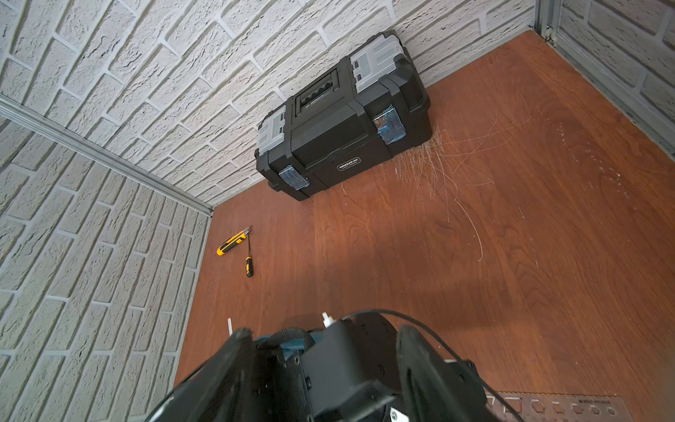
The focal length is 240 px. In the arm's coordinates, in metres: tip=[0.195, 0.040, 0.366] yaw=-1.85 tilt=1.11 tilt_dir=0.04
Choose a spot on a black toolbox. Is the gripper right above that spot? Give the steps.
Black toolbox: pixel (342, 121)
Spot straight below the gripper: (459, 361)
Error right in the image ≈ -0.090 m
Error up in the image ≈ 0.379 m
Image right, in the arm's axes = (cos(yaw), sin(yaw)) = (cos(-1.85), sin(-1.85)) = (-0.276, -0.961)
Image up, in the arm's axes = (-sin(yaw), cos(yaw)) = (0.961, -0.276)
Move = error right * image right + error up * image up = -0.090 * (-0.276, -0.961) + 0.379 * (0.961, -0.276) = (0.389, -0.018) m
Goal = tip + move = (0.195, 0.040) + (0.389, -0.018) = (0.584, 0.022) m
Length of the move = sqrt(0.389^2 + (-0.018)^2) = 0.389 m
Lined up (within 0.02 m)? 0.389 >= 0.02, so no
